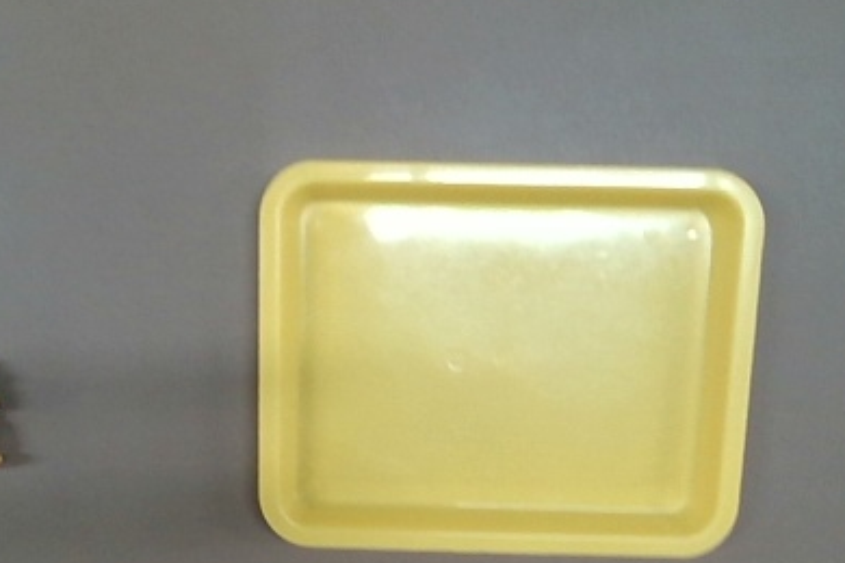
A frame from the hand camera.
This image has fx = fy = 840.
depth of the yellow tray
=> Depth: 59.1 cm.
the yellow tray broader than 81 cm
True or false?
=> False
